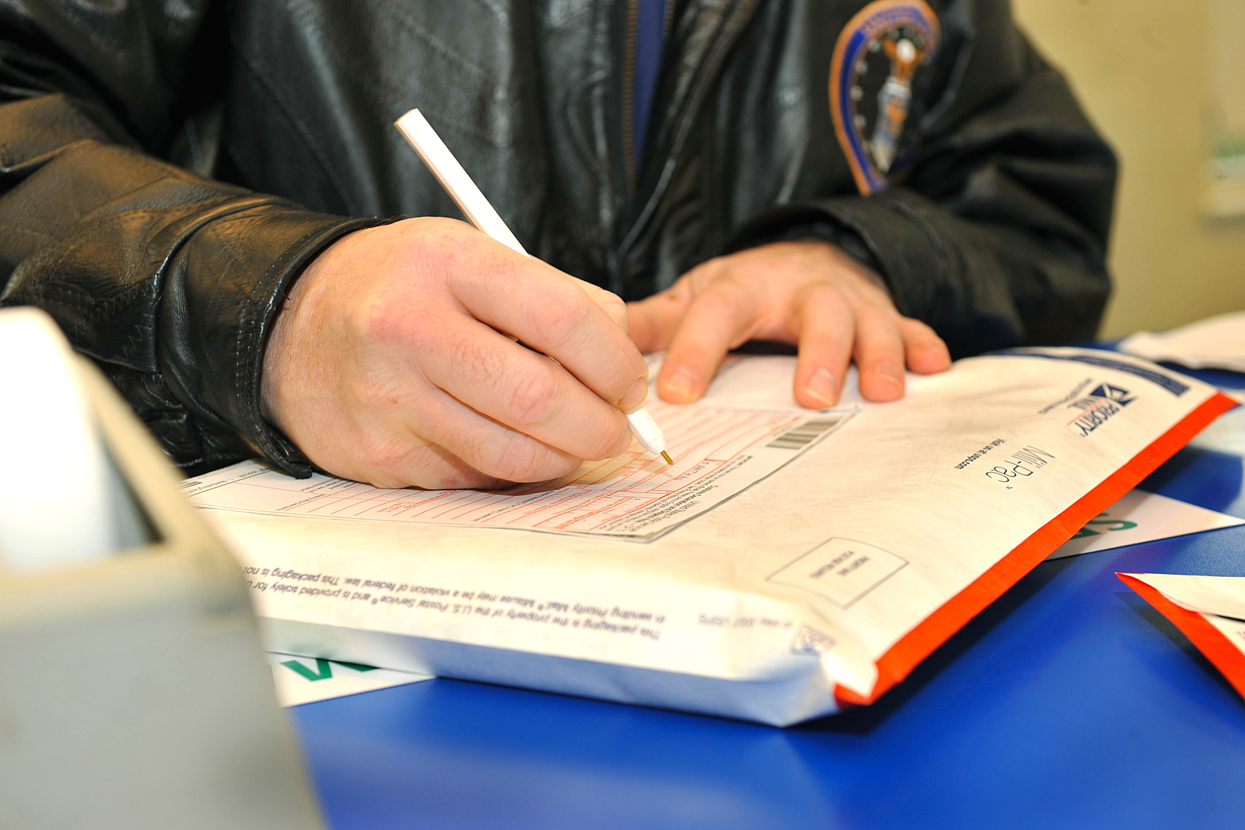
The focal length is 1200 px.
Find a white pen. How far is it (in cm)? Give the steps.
Location: (498, 232)
Opposite edges: (406, 115), (672, 463)
Apparent span = √((672 − 406)² + (463 − 115)²) = 438 px
True span ≈ 12.7 cm
Distance = focal length × true span / apparent span = 1200 × 12.7 / 438 = 34.8 cm
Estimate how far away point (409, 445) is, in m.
0.354
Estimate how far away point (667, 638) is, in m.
0.265
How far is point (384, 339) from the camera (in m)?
0.329
